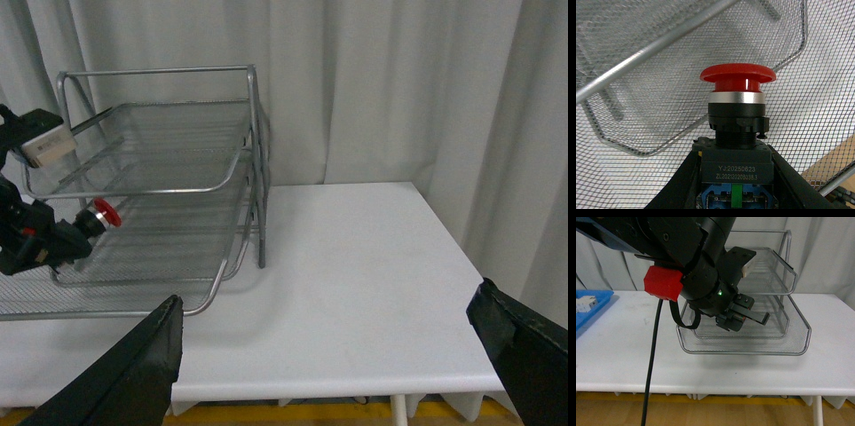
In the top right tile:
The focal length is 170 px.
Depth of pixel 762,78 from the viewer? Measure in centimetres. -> 8.2 centimetres.
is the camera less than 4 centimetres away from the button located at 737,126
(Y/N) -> N.
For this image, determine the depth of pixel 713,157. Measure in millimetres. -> 76 millimetres.
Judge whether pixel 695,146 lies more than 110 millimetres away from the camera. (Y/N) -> N.
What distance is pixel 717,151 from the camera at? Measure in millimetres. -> 76 millimetres.
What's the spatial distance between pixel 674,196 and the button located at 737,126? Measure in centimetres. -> 3.7 centimetres.
